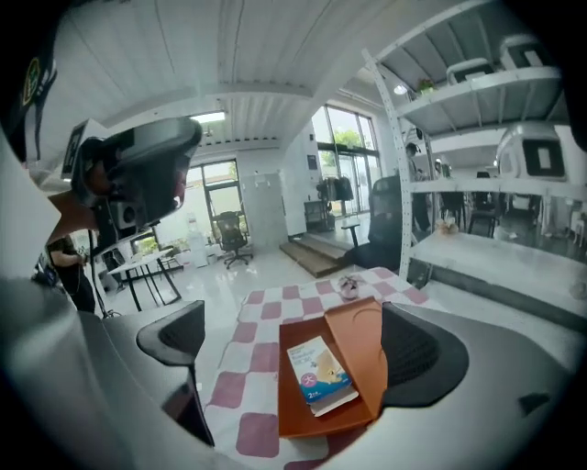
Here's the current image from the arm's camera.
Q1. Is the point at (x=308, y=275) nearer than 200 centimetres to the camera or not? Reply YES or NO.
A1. YES.

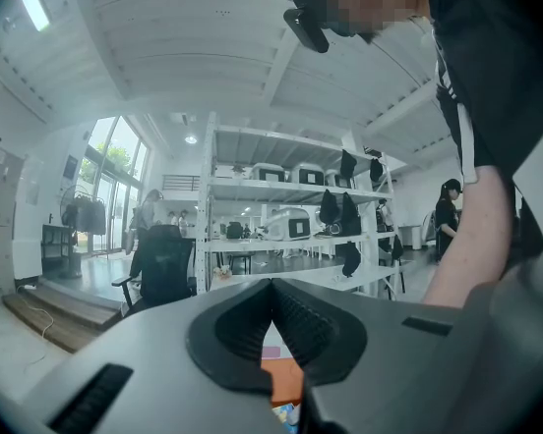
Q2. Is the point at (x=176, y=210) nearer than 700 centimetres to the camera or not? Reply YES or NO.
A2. YES.

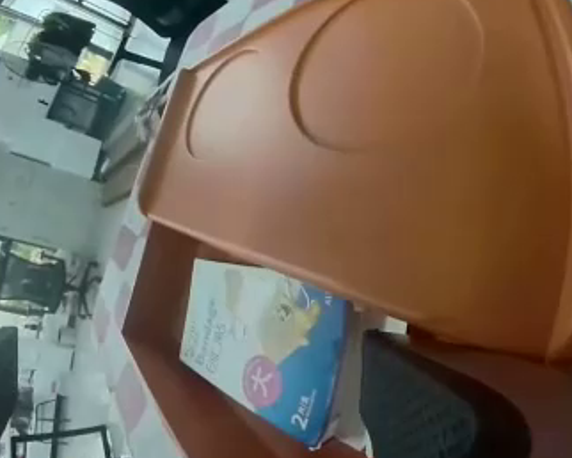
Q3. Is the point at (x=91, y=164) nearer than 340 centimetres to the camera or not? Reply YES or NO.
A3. YES.

